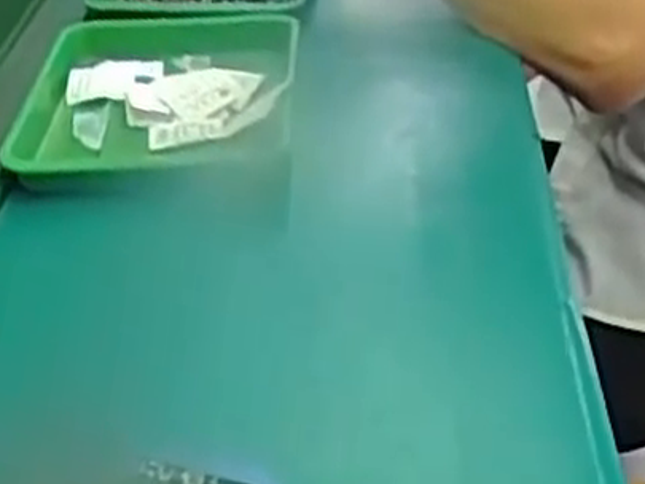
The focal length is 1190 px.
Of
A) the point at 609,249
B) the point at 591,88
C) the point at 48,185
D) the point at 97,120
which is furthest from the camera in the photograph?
the point at 609,249

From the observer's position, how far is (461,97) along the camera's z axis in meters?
0.769

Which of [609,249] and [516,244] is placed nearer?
[516,244]

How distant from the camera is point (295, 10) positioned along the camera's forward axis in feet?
2.761

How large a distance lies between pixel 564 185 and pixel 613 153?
5.5 centimetres

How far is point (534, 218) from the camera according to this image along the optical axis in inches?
30.28

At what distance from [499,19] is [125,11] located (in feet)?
0.870

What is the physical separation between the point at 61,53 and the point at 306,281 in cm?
23.8

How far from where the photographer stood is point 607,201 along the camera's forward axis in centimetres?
106.3

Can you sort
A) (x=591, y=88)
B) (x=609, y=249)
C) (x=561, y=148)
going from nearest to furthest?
1. (x=591, y=88)
2. (x=609, y=249)
3. (x=561, y=148)

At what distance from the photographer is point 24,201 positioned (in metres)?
0.669

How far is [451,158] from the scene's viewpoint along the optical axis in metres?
0.730

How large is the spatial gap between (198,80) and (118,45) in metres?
0.105

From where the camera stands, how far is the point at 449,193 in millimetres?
739

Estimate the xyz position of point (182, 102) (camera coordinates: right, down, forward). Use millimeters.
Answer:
(-88, -87, 744)

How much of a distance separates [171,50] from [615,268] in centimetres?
42.8

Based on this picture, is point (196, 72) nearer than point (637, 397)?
Yes

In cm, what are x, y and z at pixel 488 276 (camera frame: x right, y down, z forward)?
(10.7, 2.2, 77.4)

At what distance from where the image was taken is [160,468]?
1.390 feet

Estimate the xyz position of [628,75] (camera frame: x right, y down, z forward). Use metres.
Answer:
(0.201, -0.109, 0.790)

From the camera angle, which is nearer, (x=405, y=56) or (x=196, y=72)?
(x=196, y=72)

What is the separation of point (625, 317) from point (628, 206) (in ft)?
0.325

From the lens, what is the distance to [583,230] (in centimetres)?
109.7
